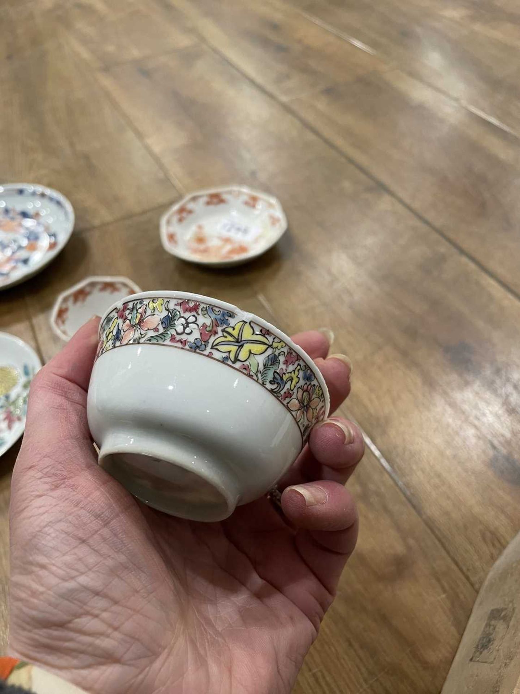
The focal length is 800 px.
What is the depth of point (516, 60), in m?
0.730
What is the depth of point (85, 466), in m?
0.356
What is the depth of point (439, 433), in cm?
44.2
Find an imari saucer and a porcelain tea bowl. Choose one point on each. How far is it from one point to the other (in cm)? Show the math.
Imari saucer: pixel (222, 225), depth ~ 61.2 cm
Porcelain tea bowl: pixel (198, 403), depth ~ 30.4 cm
Gap in the image plane ~ 11.5 cm
Depth gap = 61.2 - 30.4 = 30.8 cm
Distance = sqrt(gap in the image plane**2 + depth gap**2) = sqrt(11.5**2 + 30.8**2) = 32.9 cm
